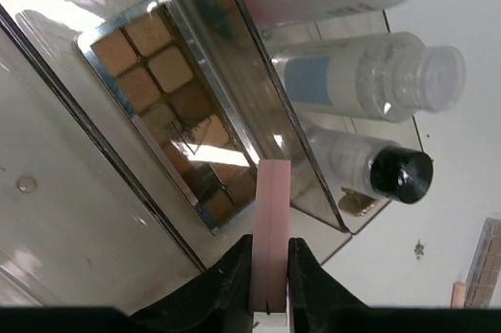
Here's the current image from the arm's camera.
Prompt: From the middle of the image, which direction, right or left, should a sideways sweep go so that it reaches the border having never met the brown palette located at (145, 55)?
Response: right

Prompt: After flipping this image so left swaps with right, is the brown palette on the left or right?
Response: right

